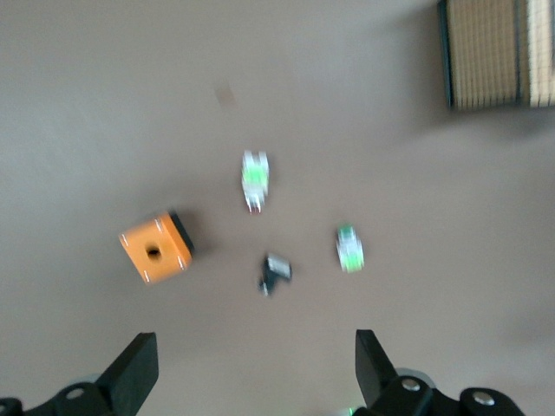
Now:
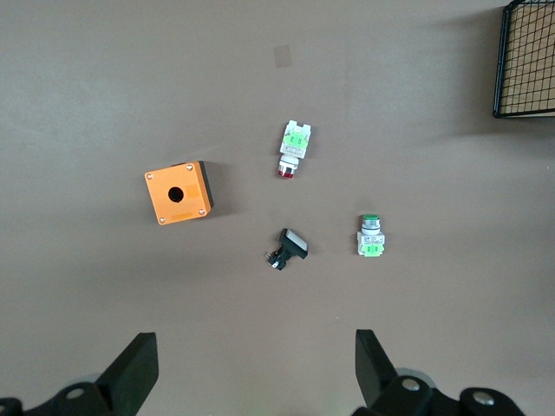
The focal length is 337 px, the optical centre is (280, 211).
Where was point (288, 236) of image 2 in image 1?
[269, 265]
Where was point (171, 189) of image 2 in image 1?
[148, 248]
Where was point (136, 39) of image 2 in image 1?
[82, 110]
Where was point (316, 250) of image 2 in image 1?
[300, 268]
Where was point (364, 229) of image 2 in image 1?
[341, 242]
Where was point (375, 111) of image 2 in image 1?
[327, 128]
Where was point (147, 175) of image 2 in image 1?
[122, 238]
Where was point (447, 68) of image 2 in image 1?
[392, 70]
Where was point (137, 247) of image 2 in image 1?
[134, 297]
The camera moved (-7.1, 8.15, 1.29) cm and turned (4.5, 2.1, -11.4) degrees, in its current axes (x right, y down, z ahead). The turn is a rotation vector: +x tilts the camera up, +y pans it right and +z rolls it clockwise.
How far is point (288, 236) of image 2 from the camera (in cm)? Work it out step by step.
Match in image 1: (269, 265)
Lens distortion: small
Corrected for the turn = (269, 265) rotated by (-4.5, -2.1, 11.4) degrees = (243, 288)
Shift in y = 288 − 236 = 52 px
Pixels from centre = 288 − 211 = 77 px
Depth = (focal length × move down − pixels from centre × move ahead) / shift = (337 × 8.15 − 77 × 1.29) / 52 = (2746.55 − 99.33) / 52 = 2647.22 / 52 = 50.9 cm
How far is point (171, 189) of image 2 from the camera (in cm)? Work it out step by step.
Match in image 1: (148, 248)
Lens distortion: small
Corrected for the turn = (148, 248) rotated by (-4.5, -2.1, 11.4) degrees = (125, 247)
Shift in y = 247 − 189 = 58 px
Pixels from centre = 247 − 211 = 36 px
Depth = (focal length × move down − pixels from centre × move ahead) / shift = (337 × 8.15 − 36 × 1.29) / 58 = (2746.55 − 46.44) / 58 = 2700.11 / 58 = 46.6 cm
